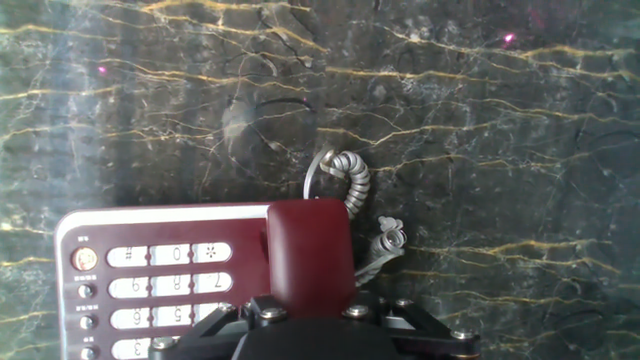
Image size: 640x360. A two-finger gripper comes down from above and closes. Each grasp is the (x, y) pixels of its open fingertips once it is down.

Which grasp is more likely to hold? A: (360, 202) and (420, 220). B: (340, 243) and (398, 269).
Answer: B

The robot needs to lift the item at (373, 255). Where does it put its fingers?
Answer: [[348, 238], [397, 260]]

